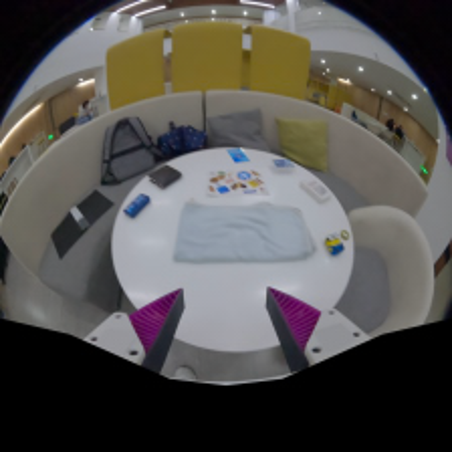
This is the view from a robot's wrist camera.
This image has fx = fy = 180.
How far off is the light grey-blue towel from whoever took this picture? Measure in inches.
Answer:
18.8
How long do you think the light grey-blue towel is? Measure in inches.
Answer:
14.6
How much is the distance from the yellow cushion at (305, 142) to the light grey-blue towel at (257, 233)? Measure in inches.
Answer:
40.4
